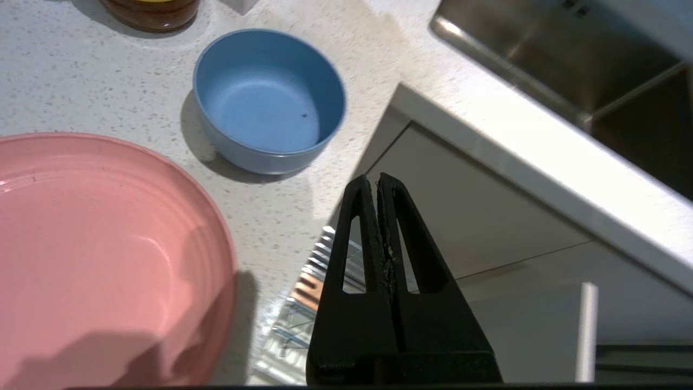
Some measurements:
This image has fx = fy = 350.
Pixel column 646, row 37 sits 59.6 centimetres from the camera.
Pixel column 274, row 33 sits 29.0 centimetres from the camera.
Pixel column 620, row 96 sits 69.3 centimetres from the camera.
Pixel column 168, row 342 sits 22.9 centimetres from the camera.
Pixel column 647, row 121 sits 62.7 centimetres from the camera.
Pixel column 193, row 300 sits 24.1 centimetres from the camera.
